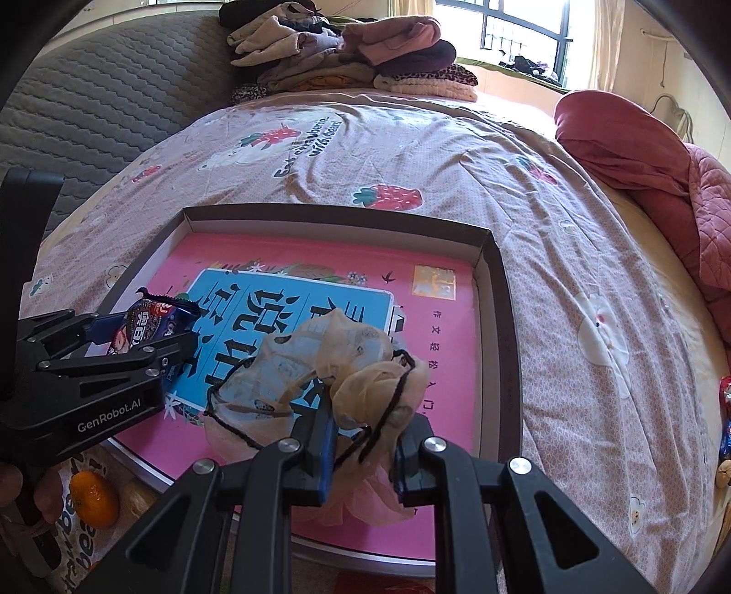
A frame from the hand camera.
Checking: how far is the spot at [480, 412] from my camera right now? 14.0 centimeters
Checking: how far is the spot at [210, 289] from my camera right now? 20.2 centimeters
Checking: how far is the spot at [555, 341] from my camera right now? 17.2 centimeters
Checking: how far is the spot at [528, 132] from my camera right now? 41.0 centimeters
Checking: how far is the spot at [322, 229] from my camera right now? 22.7 centimeters
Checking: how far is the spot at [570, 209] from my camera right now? 28.1 centimeters
